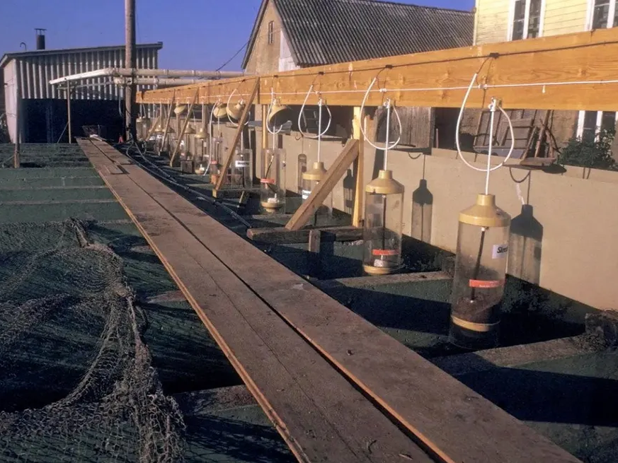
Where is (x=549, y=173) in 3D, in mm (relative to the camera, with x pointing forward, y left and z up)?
(3898, -1474, 355)

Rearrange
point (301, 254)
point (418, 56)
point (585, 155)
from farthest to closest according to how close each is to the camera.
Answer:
point (585, 155) → point (301, 254) → point (418, 56)

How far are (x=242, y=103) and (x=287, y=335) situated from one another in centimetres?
623

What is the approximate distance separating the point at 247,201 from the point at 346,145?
2749mm

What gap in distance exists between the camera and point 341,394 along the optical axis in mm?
2286

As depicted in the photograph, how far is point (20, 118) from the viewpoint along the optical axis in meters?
25.3

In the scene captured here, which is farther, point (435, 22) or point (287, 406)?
point (435, 22)

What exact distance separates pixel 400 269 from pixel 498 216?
1.92 meters

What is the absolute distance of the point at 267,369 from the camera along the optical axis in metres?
2.48

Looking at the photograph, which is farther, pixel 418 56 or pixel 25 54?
pixel 25 54

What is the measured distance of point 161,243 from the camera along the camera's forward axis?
15.1ft

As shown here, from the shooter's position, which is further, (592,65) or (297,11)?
(297,11)

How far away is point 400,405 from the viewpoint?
218 centimetres

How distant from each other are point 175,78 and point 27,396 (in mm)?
16910

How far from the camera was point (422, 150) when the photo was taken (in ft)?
18.0

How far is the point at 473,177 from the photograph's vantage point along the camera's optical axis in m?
4.47

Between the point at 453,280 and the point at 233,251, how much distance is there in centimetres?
150

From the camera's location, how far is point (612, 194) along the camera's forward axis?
3.41 meters

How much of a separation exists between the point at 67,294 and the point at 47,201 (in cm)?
265

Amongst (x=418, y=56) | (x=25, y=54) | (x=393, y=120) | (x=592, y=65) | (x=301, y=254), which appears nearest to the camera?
(x=592, y=65)

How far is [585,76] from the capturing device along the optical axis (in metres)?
2.94

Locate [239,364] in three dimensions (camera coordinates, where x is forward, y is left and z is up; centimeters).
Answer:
(253, 28, -53)

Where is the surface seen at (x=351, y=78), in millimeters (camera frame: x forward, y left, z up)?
(5268, -352, 1274)
